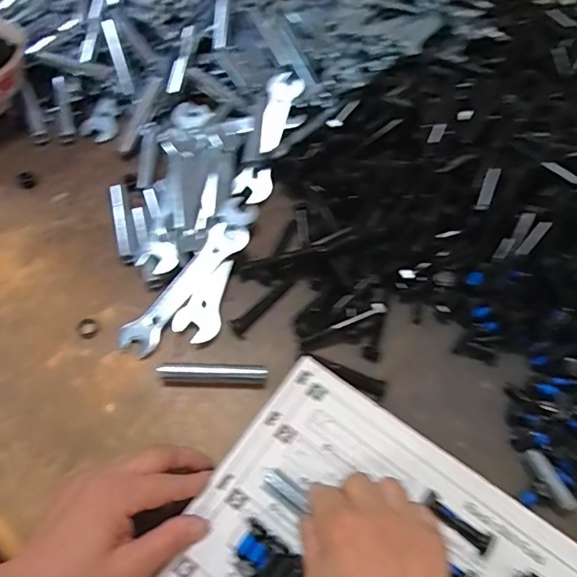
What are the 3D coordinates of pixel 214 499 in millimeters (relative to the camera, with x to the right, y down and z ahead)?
(-54, 155, 370)

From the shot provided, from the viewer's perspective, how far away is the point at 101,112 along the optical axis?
585mm

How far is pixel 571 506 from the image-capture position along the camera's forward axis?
0.39 m

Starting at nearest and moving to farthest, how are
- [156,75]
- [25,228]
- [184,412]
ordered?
[184,412]
[25,228]
[156,75]

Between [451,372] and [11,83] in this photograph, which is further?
[11,83]

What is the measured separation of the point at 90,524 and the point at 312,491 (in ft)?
0.49

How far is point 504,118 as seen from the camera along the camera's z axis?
495mm

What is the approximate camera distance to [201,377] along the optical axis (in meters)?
0.42

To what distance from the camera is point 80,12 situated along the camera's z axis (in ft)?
2.00

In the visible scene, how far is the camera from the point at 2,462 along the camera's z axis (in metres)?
0.39

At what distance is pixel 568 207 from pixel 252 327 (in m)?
0.30

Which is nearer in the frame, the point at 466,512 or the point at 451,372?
the point at 466,512

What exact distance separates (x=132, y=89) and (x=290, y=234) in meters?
0.29

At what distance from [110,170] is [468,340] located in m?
0.41

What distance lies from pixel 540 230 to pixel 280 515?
1.090 feet

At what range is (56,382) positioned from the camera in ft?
1.39

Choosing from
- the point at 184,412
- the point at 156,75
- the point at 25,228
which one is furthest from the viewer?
the point at 156,75

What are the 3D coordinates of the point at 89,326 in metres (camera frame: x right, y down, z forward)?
(-0.178, 0.034, 0.451)

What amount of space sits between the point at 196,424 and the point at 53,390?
12.2 cm

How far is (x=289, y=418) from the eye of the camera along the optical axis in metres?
0.40

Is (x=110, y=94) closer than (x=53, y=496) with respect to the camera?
No

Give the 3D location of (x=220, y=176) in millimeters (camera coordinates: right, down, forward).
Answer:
(-71, -118, 530)

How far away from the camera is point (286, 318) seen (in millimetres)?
469
